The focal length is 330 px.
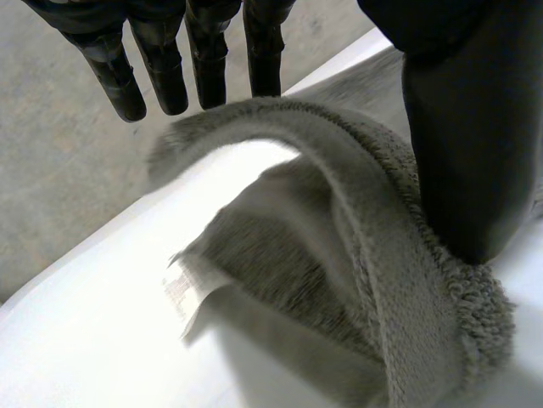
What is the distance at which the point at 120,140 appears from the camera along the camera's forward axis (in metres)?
0.551

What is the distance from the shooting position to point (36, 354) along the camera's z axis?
0.319 m

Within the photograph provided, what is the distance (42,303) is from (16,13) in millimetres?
404

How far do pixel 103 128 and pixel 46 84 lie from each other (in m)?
0.095

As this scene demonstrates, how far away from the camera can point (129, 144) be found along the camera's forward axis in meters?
0.558

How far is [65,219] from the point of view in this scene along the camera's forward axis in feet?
1.734

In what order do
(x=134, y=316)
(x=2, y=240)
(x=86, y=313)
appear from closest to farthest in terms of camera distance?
(x=134, y=316) → (x=86, y=313) → (x=2, y=240)

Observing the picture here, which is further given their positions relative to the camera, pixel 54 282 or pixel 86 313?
pixel 54 282

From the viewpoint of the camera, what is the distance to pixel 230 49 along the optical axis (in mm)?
619

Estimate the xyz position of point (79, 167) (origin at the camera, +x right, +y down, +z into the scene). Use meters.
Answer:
(-0.308, -0.064, 0.528)

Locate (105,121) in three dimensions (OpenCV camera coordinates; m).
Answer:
(-0.270, -0.137, 0.536)

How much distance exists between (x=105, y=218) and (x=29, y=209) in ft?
0.349

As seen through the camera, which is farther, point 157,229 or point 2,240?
point 2,240

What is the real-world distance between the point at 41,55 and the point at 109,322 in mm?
432

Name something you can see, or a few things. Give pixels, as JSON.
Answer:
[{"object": "white label", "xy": [182, 290]}]

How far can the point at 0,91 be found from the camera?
46.9cm

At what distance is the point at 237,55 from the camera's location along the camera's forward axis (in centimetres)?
62.5

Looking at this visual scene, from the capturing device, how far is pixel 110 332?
10.21 inches
